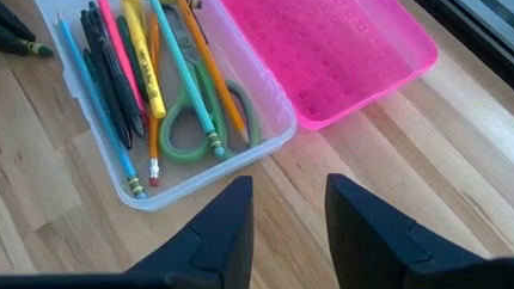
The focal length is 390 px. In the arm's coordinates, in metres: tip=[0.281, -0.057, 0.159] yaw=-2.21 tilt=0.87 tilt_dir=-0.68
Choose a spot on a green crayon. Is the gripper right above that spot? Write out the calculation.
Green crayon: at (30, 47)
Where the gripper would land: (251, 277)
Gap right in the picture ≈ -0.183 m
Gap up in the picture ≈ 0.171 m
Picture right, in the arm's axes = (cos(yaw), sin(yaw)) = (cos(-2.21), sin(-2.21)) = (-0.597, -0.803)
Picture up, in the arm's axes = (-sin(yaw), cos(yaw)) = (0.803, -0.597)
Move = gap right × picture right + gap up × picture up = -0.183 × (-0.597, -0.803) + 0.171 × (0.803, -0.597) = (0.247, 0.045) m
Goal = tip + move = (0.281, -0.057) + (0.247, 0.045) = (0.528, -0.012) m
Length of the move = √(0.247² + 0.045²) = 0.251 m
Lined up (within 0.02 m)? 0.251 ≥ 0.02, so no
